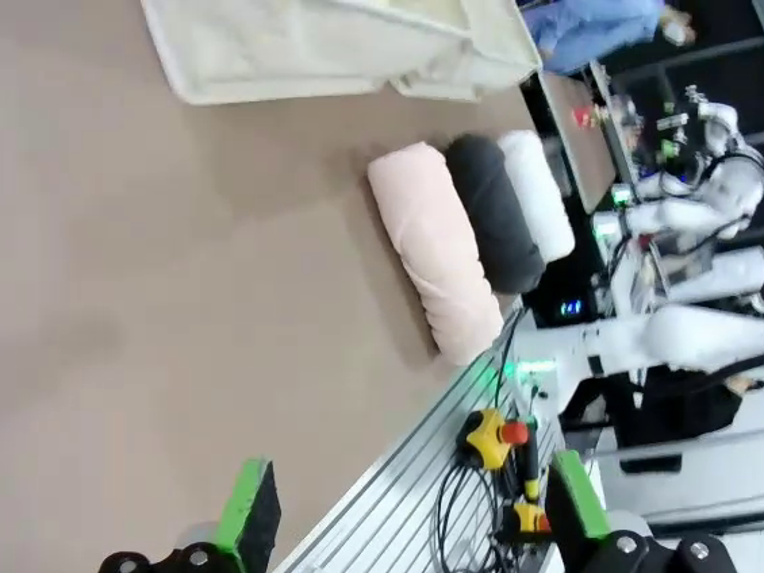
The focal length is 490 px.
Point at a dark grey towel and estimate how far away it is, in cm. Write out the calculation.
Pixel: (509, 253)
Endpoints: (465, 135), (523, 293)
Apparent span = √((523 - 465)² + (293 - 135)²) = 168 px
Real span ≈ 21.3 cm
Distance = focal length × real span / apparent span = 490 × 21.3 / 168 = 62.1 cm
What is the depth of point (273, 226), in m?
0.361
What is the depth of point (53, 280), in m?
0.219
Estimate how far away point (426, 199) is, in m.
0.440
